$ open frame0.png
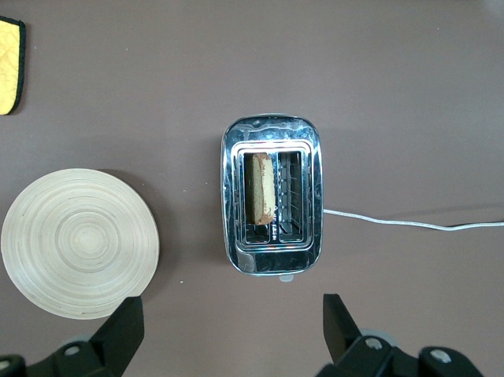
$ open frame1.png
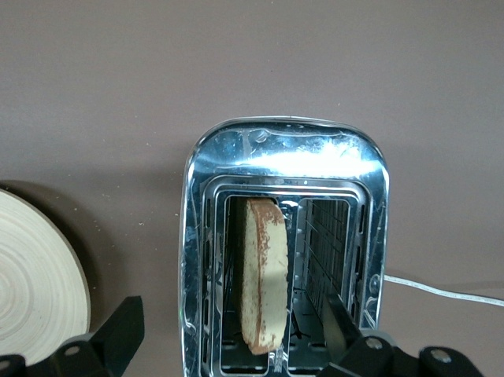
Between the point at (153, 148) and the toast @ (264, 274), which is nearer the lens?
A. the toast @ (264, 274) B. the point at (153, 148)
A
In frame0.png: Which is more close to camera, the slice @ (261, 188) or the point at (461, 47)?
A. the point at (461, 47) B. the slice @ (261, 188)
B
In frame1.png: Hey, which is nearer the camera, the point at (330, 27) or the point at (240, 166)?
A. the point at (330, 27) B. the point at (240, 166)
B
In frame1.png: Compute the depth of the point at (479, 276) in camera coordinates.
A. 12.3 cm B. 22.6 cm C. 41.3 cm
C
